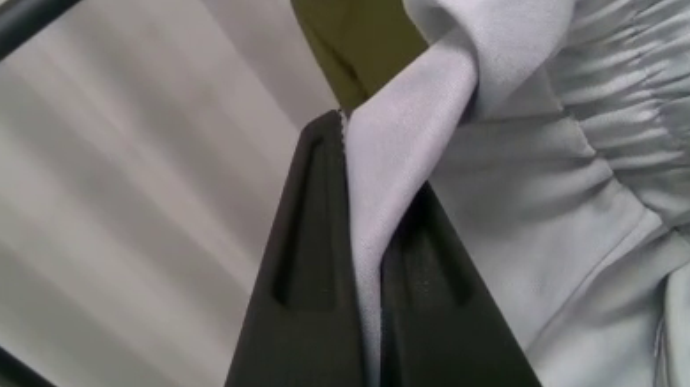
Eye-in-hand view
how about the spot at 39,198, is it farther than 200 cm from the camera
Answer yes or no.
no

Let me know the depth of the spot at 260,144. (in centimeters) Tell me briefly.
The spot at 260,144 lies at roughly 108.8 cm from the camera.

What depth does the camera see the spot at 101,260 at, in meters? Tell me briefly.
Relative to the camera, the spot at 101,260 sits at a depth of 1.024 m.

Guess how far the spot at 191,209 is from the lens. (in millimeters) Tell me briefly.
Measured from the camera, the spot at 191,209 is 1070 mm away.

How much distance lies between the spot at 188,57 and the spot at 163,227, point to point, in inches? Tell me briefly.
The spot at 163,227 lies at a distance from the spot at 188,57 of about 12.9 in.

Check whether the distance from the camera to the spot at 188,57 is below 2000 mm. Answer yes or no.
yes

